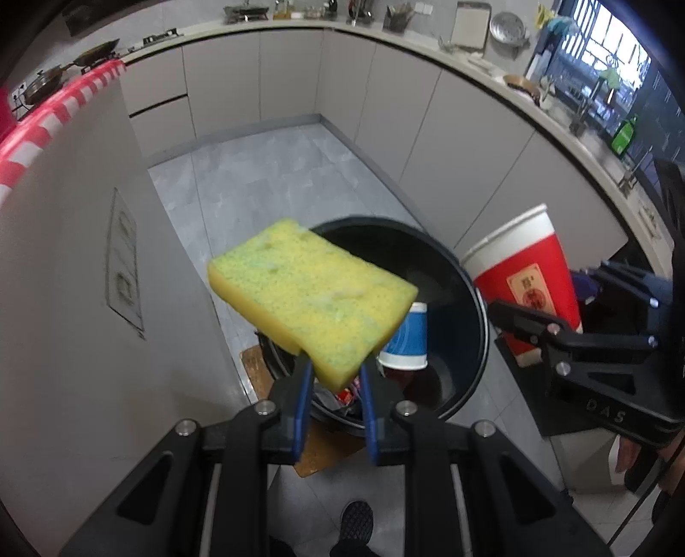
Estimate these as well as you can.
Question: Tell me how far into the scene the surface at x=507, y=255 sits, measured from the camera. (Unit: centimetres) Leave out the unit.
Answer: 11.8

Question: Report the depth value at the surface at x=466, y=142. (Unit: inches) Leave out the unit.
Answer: 30.2

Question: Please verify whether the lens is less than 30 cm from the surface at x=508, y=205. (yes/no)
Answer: No.

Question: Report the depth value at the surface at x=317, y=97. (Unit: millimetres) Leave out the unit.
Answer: 1430

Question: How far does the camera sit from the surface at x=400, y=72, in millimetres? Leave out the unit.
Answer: 818

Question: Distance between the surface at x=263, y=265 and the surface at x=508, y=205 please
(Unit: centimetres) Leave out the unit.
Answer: 92.9

